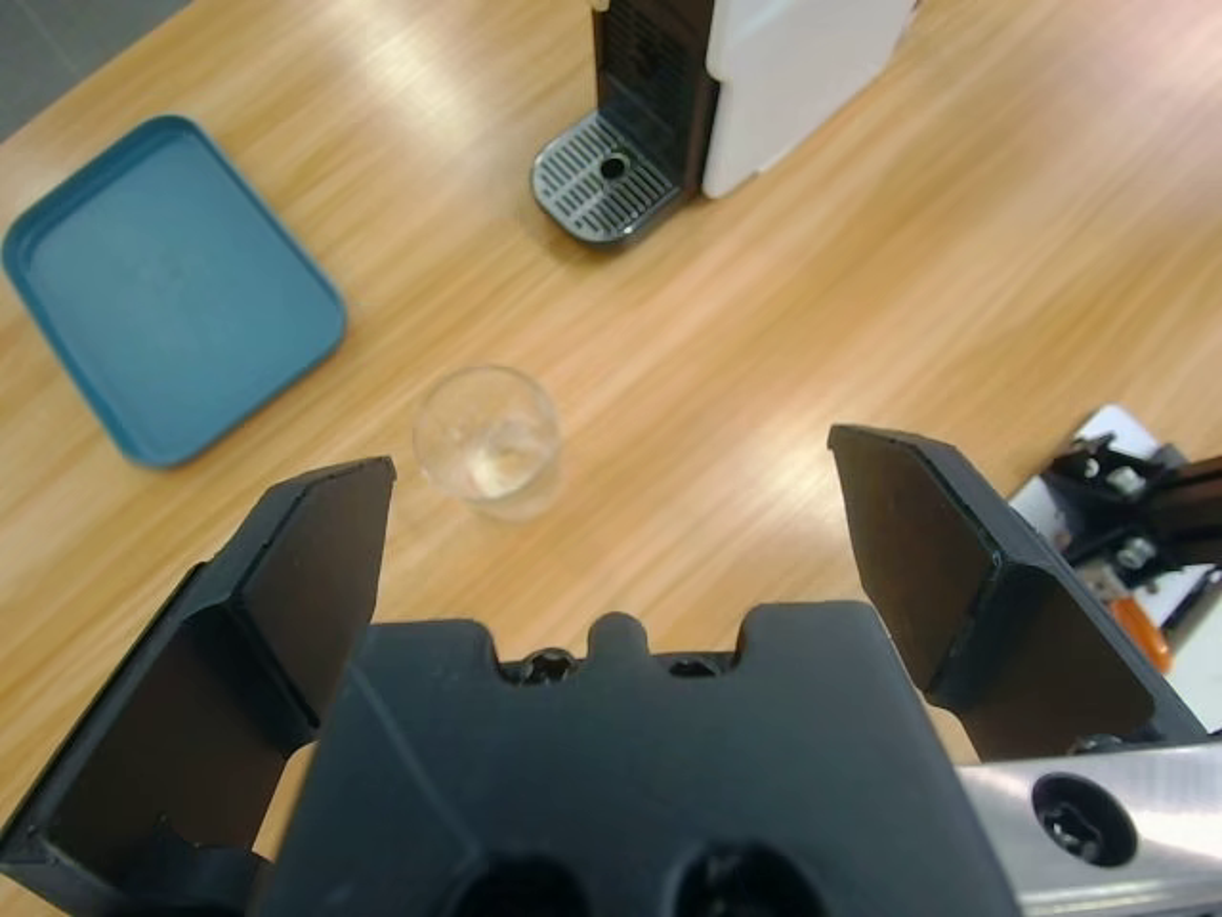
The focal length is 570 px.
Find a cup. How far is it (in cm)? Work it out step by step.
Pixel: (487, 436)
Edge pixels: (460, 497), (522, 374)
Span in the image = sqrt((522 - 460)^2 + (497 - 374)^2) = 138 px
Real span ≈ 8.7 cm
Distance = focal length * real span / span in the image = 570 * 8.7 / 138 = 35.9 cm
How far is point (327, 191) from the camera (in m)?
0.397
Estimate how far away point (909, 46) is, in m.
0.414
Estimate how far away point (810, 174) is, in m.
0.396
